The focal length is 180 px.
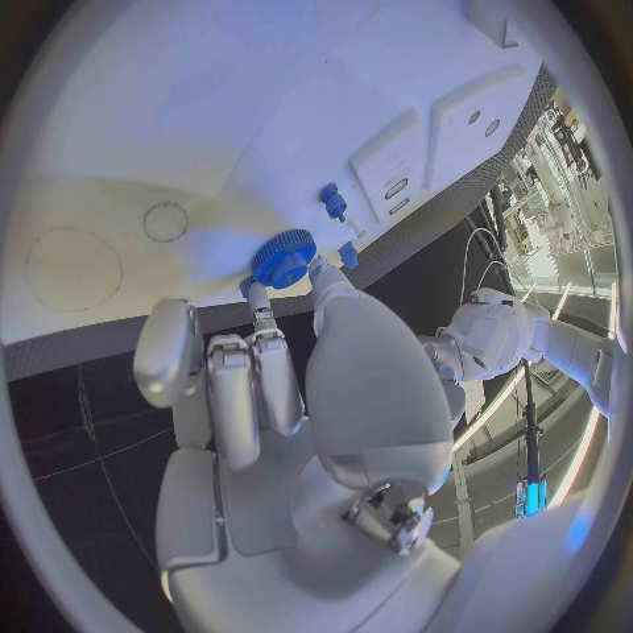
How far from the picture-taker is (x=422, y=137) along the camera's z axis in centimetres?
8.8

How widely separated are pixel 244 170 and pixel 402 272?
0.704 meters

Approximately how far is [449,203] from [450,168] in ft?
0.514

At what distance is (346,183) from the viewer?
0.113 metres

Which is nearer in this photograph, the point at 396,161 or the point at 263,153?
the point at 263,153

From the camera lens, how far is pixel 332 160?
8.9 cm

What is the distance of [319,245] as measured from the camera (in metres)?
0.181

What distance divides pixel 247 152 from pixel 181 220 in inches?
1.72

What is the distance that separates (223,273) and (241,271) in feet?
0.056

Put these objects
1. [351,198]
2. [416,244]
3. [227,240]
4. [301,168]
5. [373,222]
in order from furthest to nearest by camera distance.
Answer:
[416,244]
[373,222]
[351,198]
[227,240]
[301,168]

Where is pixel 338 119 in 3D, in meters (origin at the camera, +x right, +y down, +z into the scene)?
(0.013, -0.075, 0.065)

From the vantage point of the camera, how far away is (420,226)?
0.958ft

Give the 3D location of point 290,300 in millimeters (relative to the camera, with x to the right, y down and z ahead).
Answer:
(-36, -23, 316)

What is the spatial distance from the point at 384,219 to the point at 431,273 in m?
0.577

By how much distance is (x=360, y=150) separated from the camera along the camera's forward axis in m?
0.088

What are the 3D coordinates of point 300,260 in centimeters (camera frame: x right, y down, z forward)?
(-0.9, -3.7, 14.5)

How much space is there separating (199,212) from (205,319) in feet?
0.467

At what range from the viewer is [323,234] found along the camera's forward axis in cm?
16.3

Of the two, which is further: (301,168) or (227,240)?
(227,240)

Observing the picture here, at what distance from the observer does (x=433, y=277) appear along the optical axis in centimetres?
59.9

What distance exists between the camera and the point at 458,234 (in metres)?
0.510

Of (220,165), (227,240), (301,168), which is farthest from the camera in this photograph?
(227,240)

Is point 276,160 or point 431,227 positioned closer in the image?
point 276,160
